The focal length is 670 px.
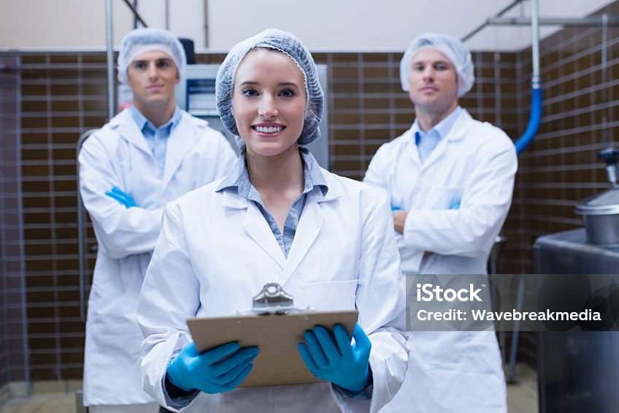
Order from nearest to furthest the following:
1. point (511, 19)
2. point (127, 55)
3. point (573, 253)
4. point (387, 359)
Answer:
point (387, 359), point (573, 253), point (127, 55), point (511, 19)

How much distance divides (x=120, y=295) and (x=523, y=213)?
7.63 feet

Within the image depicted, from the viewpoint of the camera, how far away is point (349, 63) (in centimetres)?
338

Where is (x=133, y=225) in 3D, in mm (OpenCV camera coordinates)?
(-480, 52, 1843)

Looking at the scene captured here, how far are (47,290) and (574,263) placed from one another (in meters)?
2.63

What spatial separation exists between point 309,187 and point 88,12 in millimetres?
2148

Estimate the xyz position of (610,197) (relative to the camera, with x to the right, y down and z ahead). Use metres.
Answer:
(0.80, -0.02, 1.76)

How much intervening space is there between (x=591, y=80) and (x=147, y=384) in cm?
251

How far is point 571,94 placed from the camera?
309cm

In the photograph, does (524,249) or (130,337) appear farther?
(524,249)

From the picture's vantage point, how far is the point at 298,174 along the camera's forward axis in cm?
123

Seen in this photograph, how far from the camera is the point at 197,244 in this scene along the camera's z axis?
3.64 ft

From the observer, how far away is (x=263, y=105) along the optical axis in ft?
3.65

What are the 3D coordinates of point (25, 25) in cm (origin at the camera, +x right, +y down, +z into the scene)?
(-115, -73, 277)

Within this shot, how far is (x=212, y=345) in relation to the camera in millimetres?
935

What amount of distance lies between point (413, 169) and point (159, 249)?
111 centimetres

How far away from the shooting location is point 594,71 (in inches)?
113

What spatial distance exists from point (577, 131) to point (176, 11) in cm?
184

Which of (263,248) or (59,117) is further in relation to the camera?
(59,117)

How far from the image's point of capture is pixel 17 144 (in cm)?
340

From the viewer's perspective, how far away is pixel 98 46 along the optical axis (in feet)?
10.9

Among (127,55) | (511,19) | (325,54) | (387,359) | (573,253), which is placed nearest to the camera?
(387,359)
